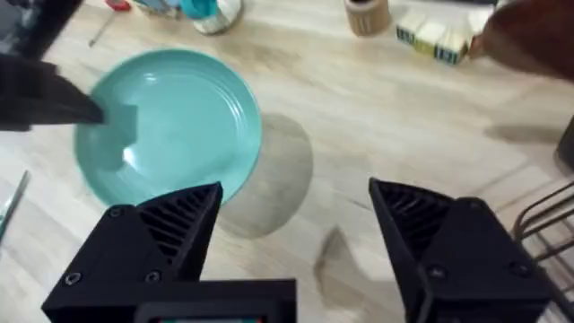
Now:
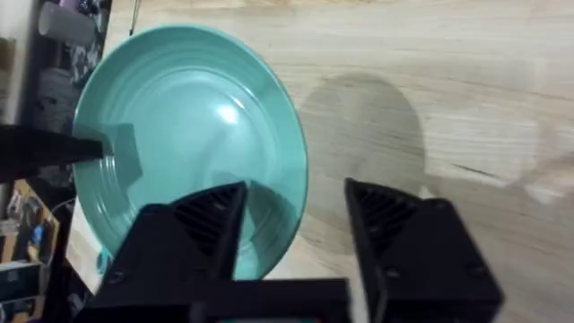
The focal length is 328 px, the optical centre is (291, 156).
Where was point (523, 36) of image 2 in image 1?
[396, 130]
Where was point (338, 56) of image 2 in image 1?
[283, 113]
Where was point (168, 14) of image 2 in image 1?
[138, 40]
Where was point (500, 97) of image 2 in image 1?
[380, 162]
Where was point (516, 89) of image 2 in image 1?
[389, 159]
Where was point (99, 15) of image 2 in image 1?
[27, 10]
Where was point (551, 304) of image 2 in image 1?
[391, 293]
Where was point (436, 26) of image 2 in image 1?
[350, 111]
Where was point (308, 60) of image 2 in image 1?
[259, 110]
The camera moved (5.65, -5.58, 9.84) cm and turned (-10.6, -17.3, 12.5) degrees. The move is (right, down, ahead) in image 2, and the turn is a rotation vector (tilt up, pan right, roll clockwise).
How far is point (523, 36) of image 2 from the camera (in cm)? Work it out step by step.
Match in image 1: (396, 130)
Lens distortion: small
Corrected for the turn = (396, 130) rotated by (10.6, 17.3, -12.5) degrees = (510, 18)
Parallax in y = 18 - 36 = -18 px
Pixels from centre = 18 - 156 = -138 px
Depth = (focal length * move down - pixels from centre * move ahead) / parallax = (328 * (-5.58) - (-138) * 9.84) / (-18) = (-1830.24 - (-1357.92)) / (-18) = -472.32 / (-18) = 26.2 cm
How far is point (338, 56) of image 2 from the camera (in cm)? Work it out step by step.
Match in image 1: (283, 113)
Lens distortion: small
Corrected for the turn = (283, 113) rotated by (10.6, 17.3, -12.5) degrees = (369, 38)
Parallax in x = 369 - 338 = 31 px
Pixels from centre = 369 - 291 = 78 px
Depth = (focal length * move right - pixels from centre * move ahead) / parallax = (328 * 5.65 - 78 * 9.84) / 31 = (1853.2 - 767.52) / 31 = 1085.68 / 31 = 35.0 cm
